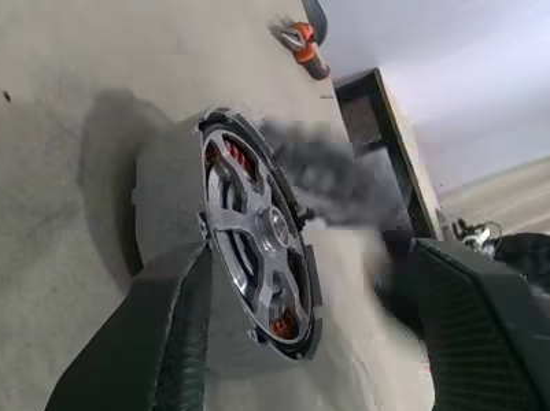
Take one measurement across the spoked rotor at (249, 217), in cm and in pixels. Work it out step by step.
Physical span ≈ 7.7 cm
Endpoints: (211, 129), (302, 339)
Span in the image = √((302 - 211)² + (339 - 129)²) = 229 px
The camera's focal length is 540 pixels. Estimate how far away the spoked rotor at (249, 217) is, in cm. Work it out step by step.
Depth = focal length · physical span / span in the image = 540 · 7.7 / 229 = 18.2 cm
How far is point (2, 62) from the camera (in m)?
0.130
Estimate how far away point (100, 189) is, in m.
0.151
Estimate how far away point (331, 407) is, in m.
0.274
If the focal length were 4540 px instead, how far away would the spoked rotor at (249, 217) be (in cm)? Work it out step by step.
Depth = focal length · physical span / span in the image = 4540 · 7.7 / 229 = 152.7 cm
